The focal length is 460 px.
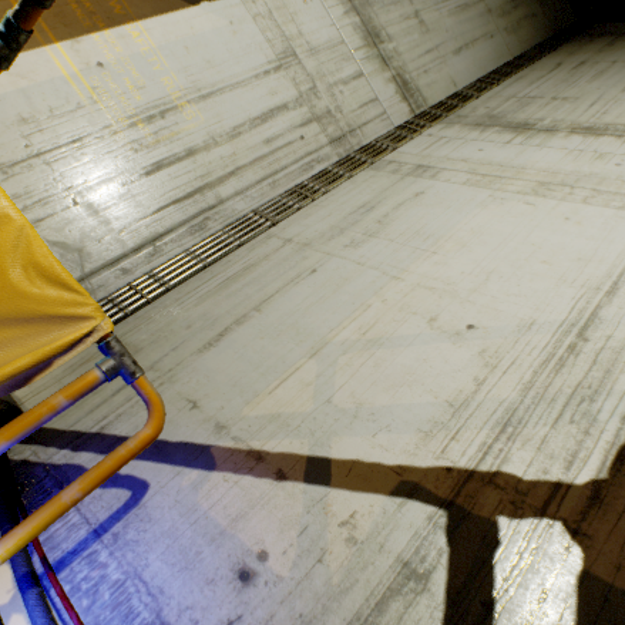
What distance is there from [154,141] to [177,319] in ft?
6.23

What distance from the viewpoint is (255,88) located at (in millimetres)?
5096

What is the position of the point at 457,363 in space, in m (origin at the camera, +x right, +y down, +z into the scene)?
(0.86, 0.31, 2.66)

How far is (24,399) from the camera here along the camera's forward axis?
3144mm

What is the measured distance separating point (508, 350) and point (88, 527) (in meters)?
2.47

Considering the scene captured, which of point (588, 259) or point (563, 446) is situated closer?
point (563, 446)

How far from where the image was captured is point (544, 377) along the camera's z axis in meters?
2.45

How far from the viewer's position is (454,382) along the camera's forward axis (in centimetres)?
255

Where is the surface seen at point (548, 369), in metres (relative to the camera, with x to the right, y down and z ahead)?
(1.32, 0.32, 2.50)

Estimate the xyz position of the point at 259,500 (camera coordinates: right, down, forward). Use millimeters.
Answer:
(-258, 928, 2187)

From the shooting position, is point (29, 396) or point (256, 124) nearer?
point (29, 396)

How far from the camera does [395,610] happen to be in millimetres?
1694

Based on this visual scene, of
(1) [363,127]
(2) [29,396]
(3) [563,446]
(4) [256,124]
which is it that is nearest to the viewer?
(3) [563,446]

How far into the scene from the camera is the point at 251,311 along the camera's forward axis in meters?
3.48

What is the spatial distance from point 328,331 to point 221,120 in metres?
2.87

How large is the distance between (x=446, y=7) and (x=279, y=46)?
328 cm

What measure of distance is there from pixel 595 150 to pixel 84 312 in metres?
4.87

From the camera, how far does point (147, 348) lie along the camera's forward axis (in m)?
3.35

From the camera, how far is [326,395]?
2.66m

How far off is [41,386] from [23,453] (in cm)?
60

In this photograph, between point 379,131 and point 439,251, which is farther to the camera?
point 379,131

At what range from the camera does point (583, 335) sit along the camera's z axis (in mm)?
2651

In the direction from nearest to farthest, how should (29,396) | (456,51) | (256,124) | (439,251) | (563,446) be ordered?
(563,446), (29,396), (439,251), (256,124), (456,51)
